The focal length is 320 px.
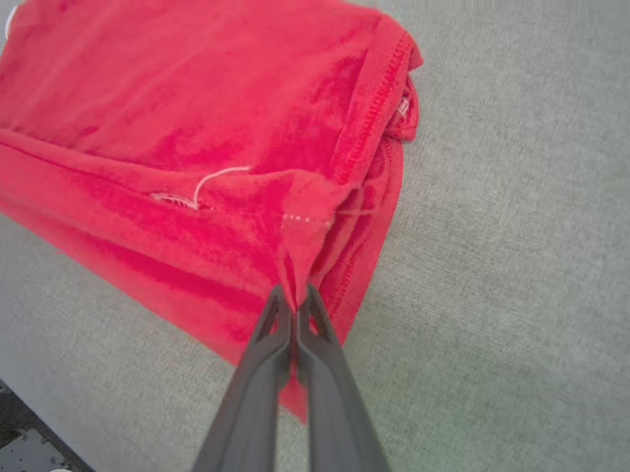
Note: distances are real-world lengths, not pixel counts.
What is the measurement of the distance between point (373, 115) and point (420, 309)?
0.310 feet

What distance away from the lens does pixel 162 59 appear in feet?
0.722

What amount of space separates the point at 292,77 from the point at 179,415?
0.650 feet

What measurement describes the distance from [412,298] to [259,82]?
151 mm

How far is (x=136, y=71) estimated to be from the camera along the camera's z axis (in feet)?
0.726

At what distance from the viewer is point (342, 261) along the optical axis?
159mm

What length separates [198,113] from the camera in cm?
19.8

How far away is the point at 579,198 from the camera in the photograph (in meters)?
0.165

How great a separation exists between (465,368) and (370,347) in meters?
0.042

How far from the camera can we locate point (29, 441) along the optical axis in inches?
14.29

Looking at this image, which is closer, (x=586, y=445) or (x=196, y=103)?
(x=586, y=445)

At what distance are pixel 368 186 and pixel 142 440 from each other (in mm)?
183

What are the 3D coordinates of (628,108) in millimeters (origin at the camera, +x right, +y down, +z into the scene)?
(171, -70, 181)

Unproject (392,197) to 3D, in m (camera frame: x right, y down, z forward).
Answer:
(0.041, -0.020, 0.174)

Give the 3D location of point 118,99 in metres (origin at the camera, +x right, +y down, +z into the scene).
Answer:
(-0.138, -0.096, 0.214)

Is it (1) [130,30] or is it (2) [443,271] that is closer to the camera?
(2) [443,271]

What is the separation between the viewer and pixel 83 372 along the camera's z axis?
185mm

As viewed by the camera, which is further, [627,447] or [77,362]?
[77,362]

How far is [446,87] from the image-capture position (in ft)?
0.639

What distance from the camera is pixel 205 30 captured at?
220 millimetres
